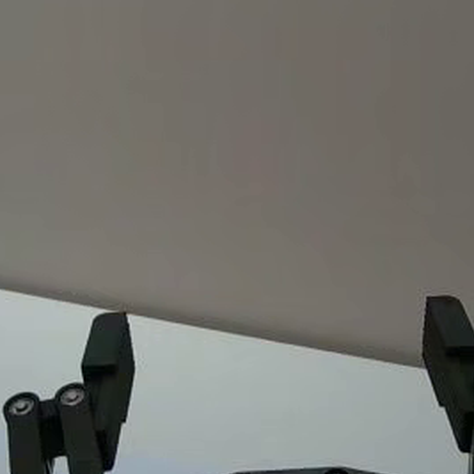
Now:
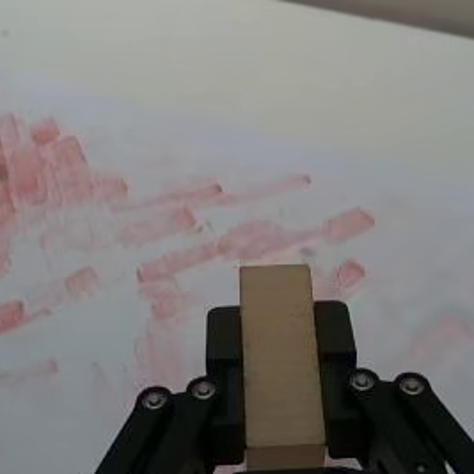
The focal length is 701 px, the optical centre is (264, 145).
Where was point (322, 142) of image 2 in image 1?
[184, 461]
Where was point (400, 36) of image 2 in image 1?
[253, 350]
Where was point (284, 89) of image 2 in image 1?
[152, 409]
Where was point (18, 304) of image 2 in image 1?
out of view
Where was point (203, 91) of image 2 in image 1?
hidden
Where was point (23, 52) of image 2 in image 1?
out of view
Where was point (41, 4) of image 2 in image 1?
out of view
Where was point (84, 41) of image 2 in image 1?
out of view
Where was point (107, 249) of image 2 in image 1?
out of view
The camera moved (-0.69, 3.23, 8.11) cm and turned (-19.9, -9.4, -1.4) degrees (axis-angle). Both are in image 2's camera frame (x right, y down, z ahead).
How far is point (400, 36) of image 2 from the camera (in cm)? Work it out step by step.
Match in image 1: (253, 350)
Lens distortion: small
Without the rotation = (253, 350) rotated by (19.9, 9.4, 1.4) degrees = (366, 102)
Shift in y = 102 - 36 = 66 px
Pixels from centre = 102 - 145 = -43 px
Depth = (focal length · move down - pixels from centre · move ahead) / shift = (701 · 3.23 - (-43) · 8.11) / 66 = (2264.23 - (-348.73)) / 66 = 2612.96 / 66 = 39.6 cm
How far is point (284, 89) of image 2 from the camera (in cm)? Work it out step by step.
Match in image 1: (152, 409)
Lens distortion: small
Without the rotation = (152, 409) rotated by (19.9, 9.4, 1.4) degrees = (269, 151)
Shift in y = 151 - 89 = 62 px
Pixels from centre = 151 - 145 = 6 px
Depth = (focal length · move down - pixels from centre · move ahead) / shift = (701 · 3.23 - 6 · 8.11) / 62 = (2264.23 - 48.66) / 62 = 2215.57 / 62 = 35.7 cm
